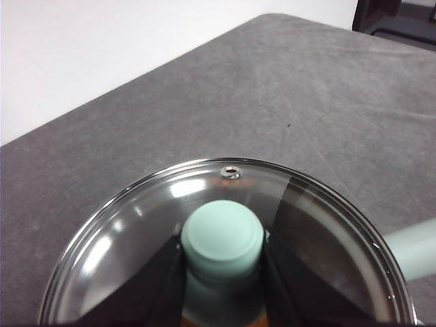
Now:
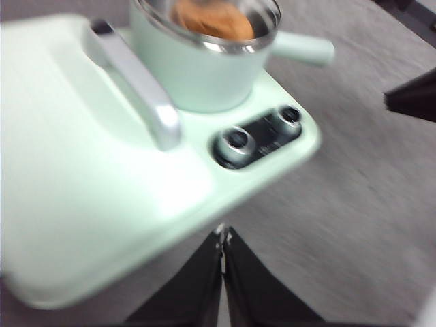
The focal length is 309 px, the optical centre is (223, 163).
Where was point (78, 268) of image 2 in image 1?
out of view
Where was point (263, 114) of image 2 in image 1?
out of view
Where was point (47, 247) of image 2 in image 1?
out of view
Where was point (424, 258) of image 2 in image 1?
out of view
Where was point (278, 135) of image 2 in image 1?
out of view
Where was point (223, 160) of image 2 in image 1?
out of view
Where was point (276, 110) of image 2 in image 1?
out of view
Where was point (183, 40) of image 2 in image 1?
out of view
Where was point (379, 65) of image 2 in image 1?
out of view
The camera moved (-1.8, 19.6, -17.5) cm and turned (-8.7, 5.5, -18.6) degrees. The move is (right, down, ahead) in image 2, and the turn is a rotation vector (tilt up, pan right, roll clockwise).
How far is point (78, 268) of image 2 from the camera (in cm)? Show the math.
In image 1: out of view, so can't triangulate
Depth ≈ 20.3 cm
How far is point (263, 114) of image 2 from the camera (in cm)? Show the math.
In image 1: out of view, so can't triangulate
Depth ≈ 37.0 cm
